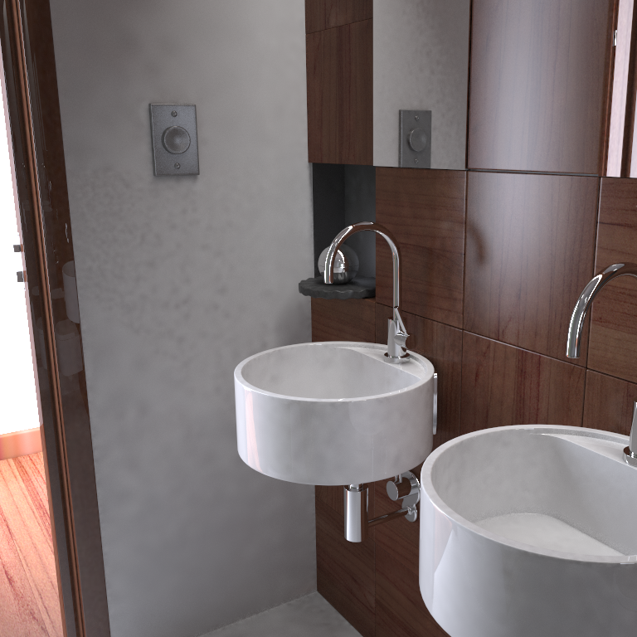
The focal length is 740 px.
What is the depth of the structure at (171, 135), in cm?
171.9
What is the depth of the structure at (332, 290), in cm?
187.5
